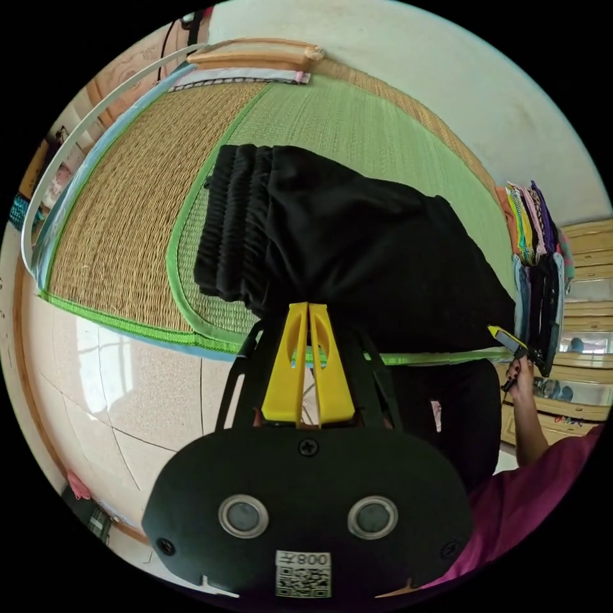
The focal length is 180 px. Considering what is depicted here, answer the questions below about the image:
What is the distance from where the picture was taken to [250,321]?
1.051ft

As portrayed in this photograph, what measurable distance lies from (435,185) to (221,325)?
0.845 metres

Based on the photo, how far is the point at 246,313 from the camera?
32.1 cm

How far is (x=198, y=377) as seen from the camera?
3.720 feet

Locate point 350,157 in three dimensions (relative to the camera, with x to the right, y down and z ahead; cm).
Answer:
(11.7, -44.2, 39.1)

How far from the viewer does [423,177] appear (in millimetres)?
468

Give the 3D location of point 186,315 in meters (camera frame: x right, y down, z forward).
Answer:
(-0.223, 0.004, 0.281)

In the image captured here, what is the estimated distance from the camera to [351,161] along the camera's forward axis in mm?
391

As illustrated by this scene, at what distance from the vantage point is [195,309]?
288mm

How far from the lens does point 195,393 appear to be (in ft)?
3.684

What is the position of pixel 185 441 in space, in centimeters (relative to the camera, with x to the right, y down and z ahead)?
(-104.6, 108.1, 106.5)

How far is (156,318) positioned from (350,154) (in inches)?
25.03

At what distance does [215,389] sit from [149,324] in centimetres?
112.6

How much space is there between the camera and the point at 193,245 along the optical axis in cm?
29.0

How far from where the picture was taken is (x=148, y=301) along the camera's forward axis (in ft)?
0.877
